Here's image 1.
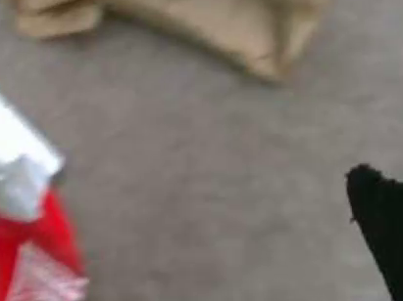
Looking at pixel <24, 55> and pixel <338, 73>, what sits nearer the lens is pixel <24, 55>.
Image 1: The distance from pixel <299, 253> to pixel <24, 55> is 13.4 cm.
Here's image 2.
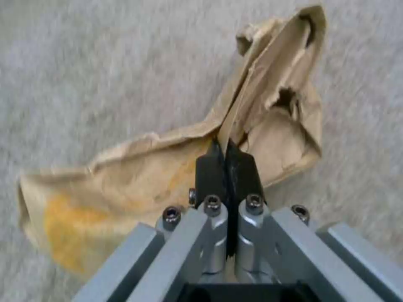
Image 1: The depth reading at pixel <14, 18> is 20.2 cm.
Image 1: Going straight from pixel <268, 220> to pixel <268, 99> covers 4.2 cm.
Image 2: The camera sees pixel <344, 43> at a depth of 18.4 cm.
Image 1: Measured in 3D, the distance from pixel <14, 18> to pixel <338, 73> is 15.0 cm.
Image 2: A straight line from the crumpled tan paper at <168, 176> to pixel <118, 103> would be 6.5 cm long.
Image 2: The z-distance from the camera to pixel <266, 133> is 14.3 cm.
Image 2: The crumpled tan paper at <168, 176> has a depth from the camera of 14.0 cm.
